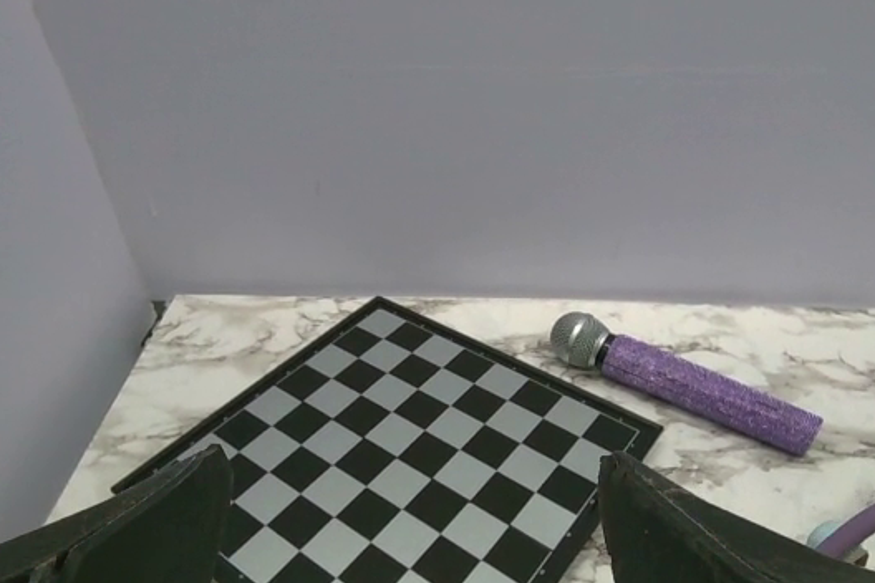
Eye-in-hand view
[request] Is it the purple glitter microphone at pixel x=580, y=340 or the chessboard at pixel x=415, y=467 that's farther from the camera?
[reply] the purple glitter microphone
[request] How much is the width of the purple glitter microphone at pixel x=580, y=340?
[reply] 3.9 centimetres
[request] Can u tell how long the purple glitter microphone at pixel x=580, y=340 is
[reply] 23.6 centimetres
